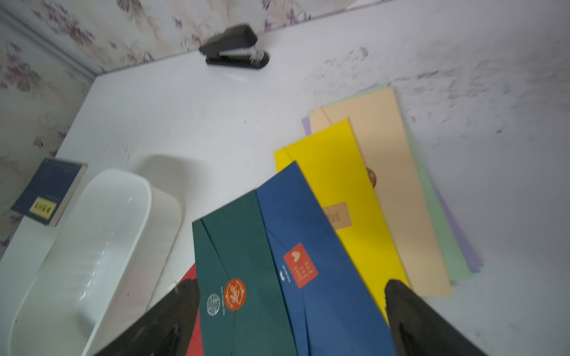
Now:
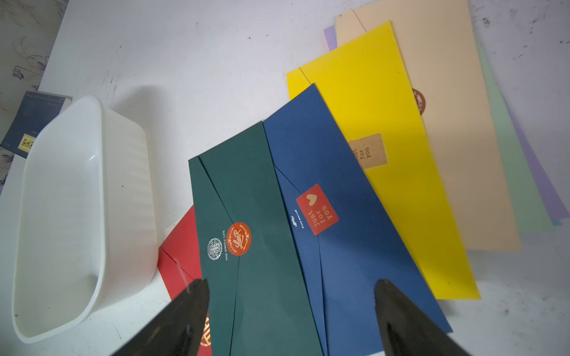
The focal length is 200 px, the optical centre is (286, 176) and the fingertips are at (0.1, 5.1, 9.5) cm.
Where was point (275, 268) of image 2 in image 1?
[267, 321]
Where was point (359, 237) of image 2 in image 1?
[335, 288]
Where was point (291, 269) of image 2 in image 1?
[281, 320]
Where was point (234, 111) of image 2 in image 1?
[232, 181]
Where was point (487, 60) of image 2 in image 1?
[416, 146]
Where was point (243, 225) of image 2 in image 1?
[239, 281]
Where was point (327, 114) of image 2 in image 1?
[305, 185]
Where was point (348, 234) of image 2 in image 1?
[326, 286]
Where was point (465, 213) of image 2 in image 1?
[412, 265]
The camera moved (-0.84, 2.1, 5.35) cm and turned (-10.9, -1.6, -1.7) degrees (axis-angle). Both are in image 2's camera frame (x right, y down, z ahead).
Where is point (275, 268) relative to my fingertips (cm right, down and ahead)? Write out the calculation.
Match in image 1: (267, 321)
Lens distortion: small
Corrected for the turn = (267, 321) rotated by (10.9, 1.6, 1.7) degrees = (271, 269)
Parallax in x = 271 - 275 = -4 px, too small to triangulate
Depth by eye: about 19.0 cm
Right of the camera: about -1.1 cm
Down from the camera: about 8.2 cm
From the fingertips = (right, down, depth) - fingertips = (-1.1, 8.2, 19.0) - (0.1, 5.1, 9.5) = (-1.2, 3.1, 9.5) cm
Would the fingertips close on that exact spot? no
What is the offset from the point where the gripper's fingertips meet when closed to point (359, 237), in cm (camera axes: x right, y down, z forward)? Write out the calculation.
Match in image 1: (335, 288)
Lens distortion: small
Corrected for the turn = (335, 288) rotated by (10.9, 1.6, 1.7) degrees = (334, 244)
Parallax in x = 334 - 359 = -25 px
Pixels from centre = 334 - 286 = 48 px
Depth = (focal length * move right - pixels from centre * move ahead) / parallax = (200 * (-0.84) - 48 * 5.35) / (-25) = (-168 - 256.8) / (-25) = -424.8 / (-25) = 17.0 cm
Right of the camera: about 6.2 cm
Down from the camera: about 4.8 cm
From the fingertips = (right, down, depth) - fingertips = (6.2, 4.8, 17.0) - (0.1, 5.1, 9.5) = (6.1, -0.3, 7.5) cm
Would the fingertips close on that exact spot? no
